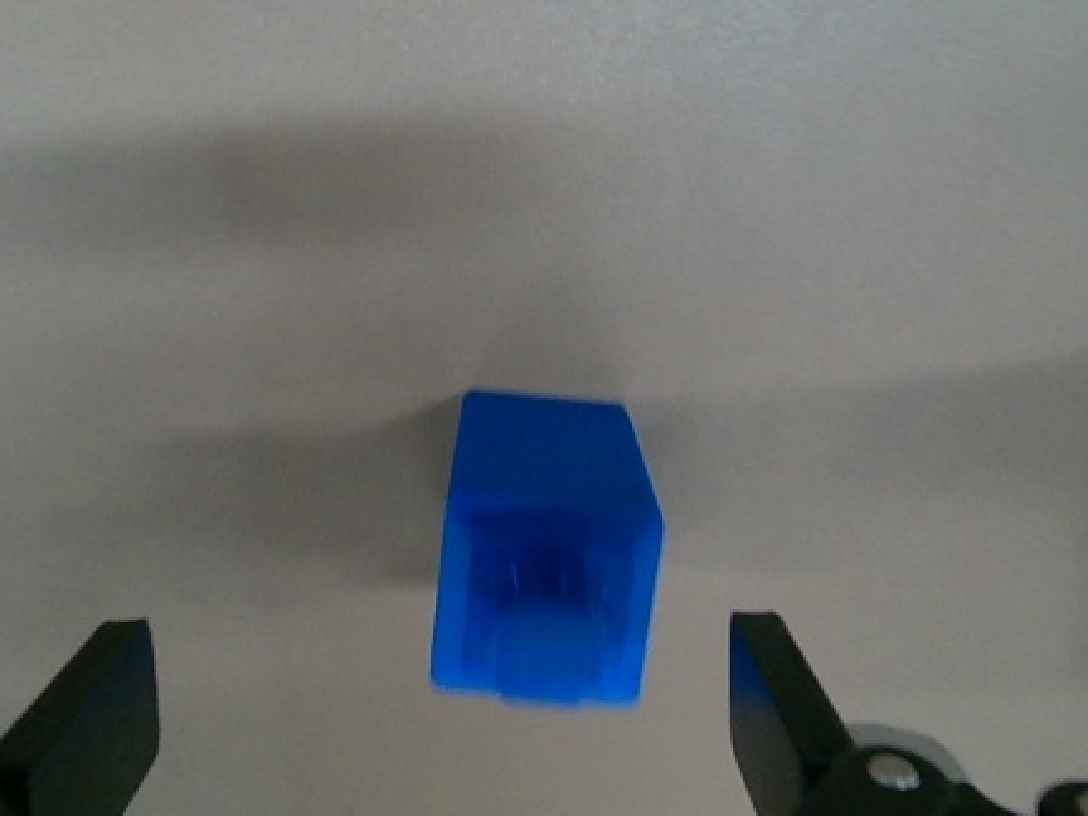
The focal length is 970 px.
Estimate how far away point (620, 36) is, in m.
0.245
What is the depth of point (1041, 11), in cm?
24.4
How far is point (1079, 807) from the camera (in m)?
0.089
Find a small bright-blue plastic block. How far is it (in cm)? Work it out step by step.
Position in the image: (555, 525)
Opposite edges: (445, 540), (658, 561)
Size in the image = sqrt((658 - 445)^2 + (561 - 540)^2) = 214 px
True size ≈ 4.3 cm
Distance from the camera = focal length * true size / size in the image = 970 * 4.3 / 214 = 19.5 cm
